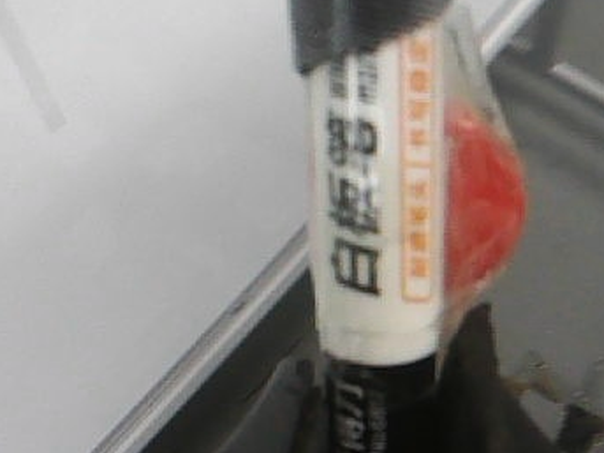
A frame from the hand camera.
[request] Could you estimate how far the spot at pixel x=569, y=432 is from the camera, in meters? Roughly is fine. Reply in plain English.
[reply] Along the camera's viewing axis, the spot at pixel x=569, y=432 is 1.01 m out.
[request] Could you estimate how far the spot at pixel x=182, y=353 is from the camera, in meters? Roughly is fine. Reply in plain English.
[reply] Along the camera's viewing axis, the spot at pixel x=182, y=353 is 0.39 m out.
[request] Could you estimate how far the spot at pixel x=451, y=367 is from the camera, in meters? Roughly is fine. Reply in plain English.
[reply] Along the camera's viewing axis, the spot at pixel x=451, y=367 is 0.11 m out.
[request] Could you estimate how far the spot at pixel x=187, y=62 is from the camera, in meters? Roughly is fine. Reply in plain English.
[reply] Along the camera's viewing axis, the spot at pixel x=187, y=62 is 0.36 m out.
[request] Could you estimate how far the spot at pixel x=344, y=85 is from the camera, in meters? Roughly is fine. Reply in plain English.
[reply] Along the camera's viewing axis, the spot at pixel x=344, y=85 is 0.10 m out.
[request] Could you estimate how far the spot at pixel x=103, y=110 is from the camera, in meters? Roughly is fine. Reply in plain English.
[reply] Along the camera's viewing axis, the spot at pixel x=103, y=110 is 0.34 m out.
